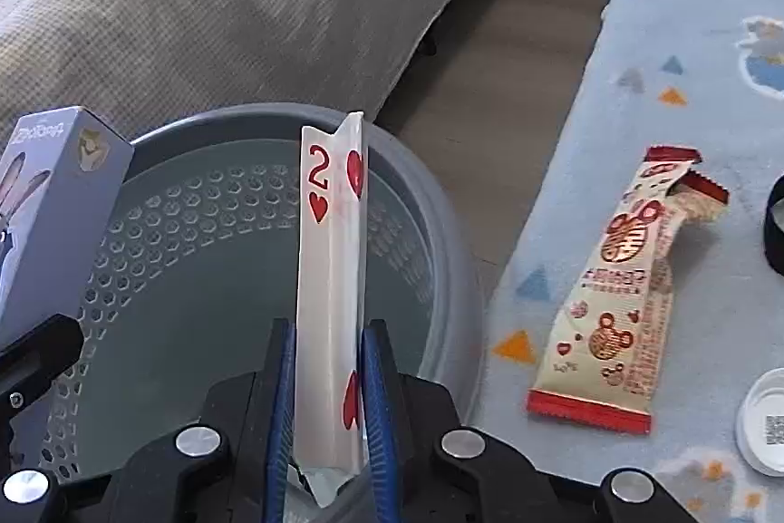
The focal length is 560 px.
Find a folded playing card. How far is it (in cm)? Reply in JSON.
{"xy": [329, 279], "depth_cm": 12.6}
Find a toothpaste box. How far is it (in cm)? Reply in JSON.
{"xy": [7, 241], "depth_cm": 16.5}
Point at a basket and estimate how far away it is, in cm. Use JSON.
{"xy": [179, 241], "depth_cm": 36.1}
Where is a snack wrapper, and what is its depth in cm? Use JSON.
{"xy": [624, 305], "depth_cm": 17.6}
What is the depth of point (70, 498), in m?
0.068
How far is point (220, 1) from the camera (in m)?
0.566
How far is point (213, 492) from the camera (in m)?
0.070
